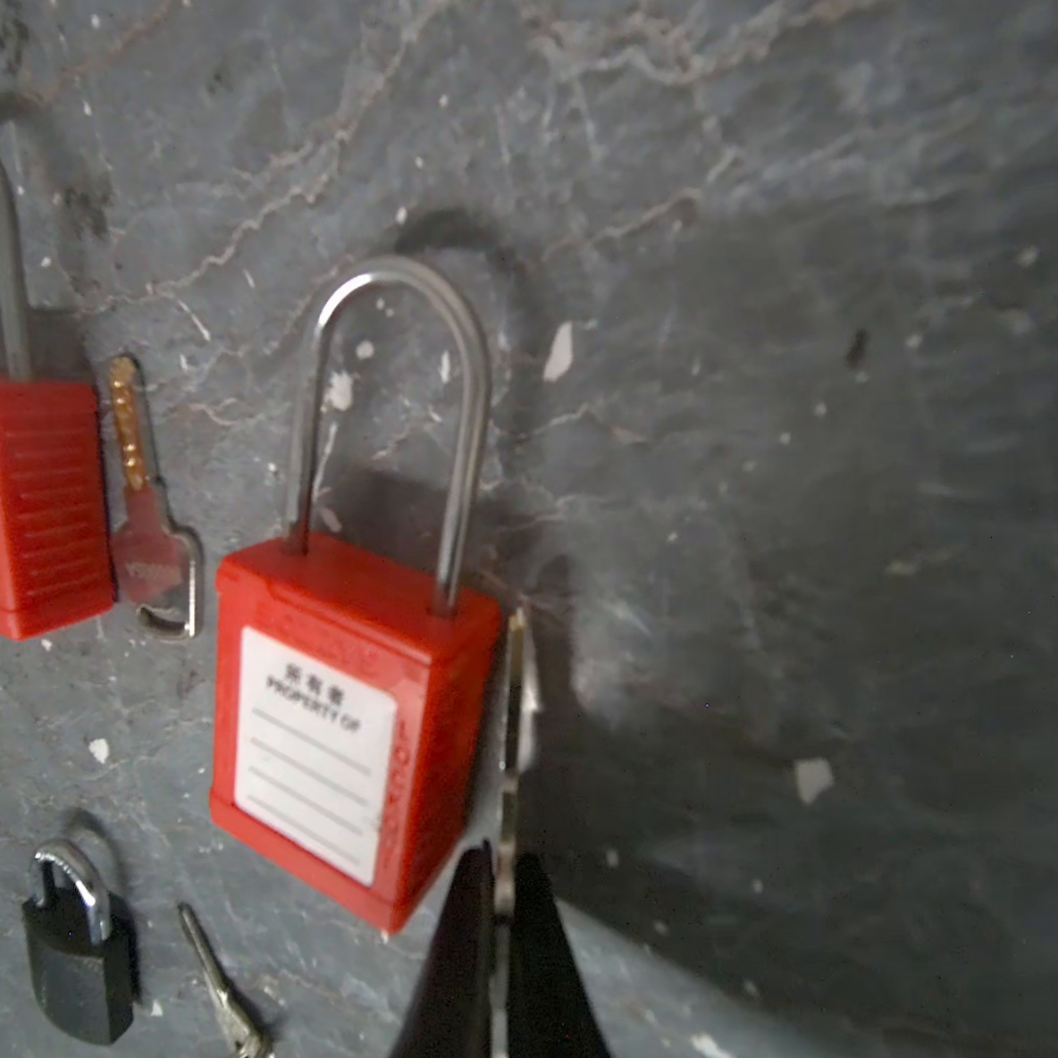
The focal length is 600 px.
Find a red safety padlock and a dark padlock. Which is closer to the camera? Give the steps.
Red safety padlock: at (356, 645), depth ≈ 7.9 cm
Dark padlock: at (77, 944), depth ≈ 15.2 cm
Compare the depths: 7.9 < 15.2
Closer: red safety padlock
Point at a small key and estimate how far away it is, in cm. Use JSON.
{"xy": [155, 552], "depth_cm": 12.1}
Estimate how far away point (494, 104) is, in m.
0.08
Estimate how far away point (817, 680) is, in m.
0.08
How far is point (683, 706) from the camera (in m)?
0.08
